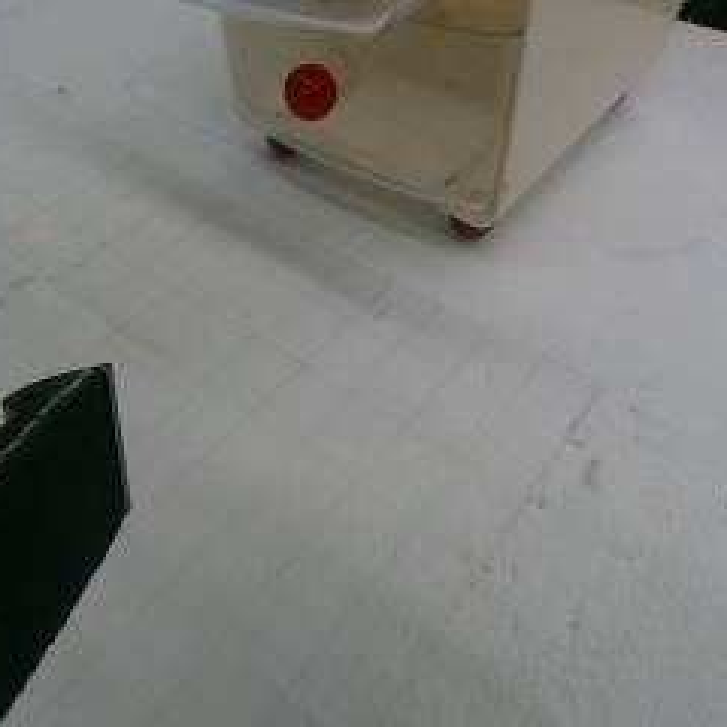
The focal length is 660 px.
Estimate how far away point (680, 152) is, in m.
0.285
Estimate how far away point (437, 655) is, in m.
0.147
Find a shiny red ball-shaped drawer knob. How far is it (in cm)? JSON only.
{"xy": [310, 83], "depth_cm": 20.2}
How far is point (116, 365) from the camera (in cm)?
20.5
